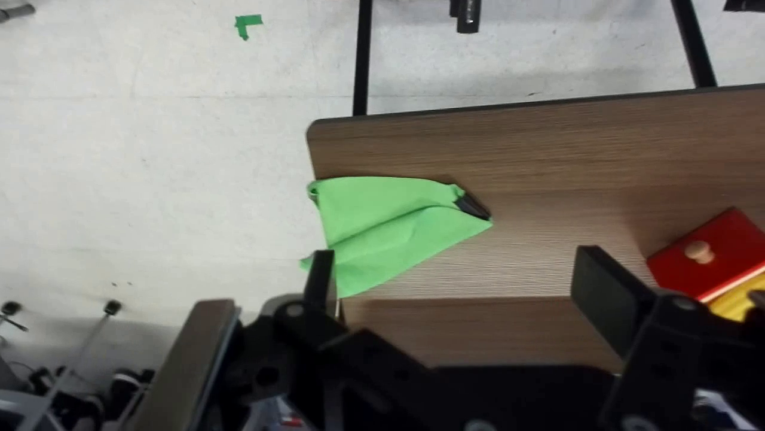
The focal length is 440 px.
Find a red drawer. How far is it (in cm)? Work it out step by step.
Pixel: (731, 254)
Endpoints: (694, 230), (728, 287)
Size in pixels = √((728 − 694)² + (287 − 230)²) = 66 px
Actual size ≈ 7.5 cm
Distance from the camera = focal length × actual size / size in pixels = 440 × 7.5 / 66 = 50.0 cm
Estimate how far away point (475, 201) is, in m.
0.570
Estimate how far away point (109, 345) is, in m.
2.587
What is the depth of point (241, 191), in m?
1.694
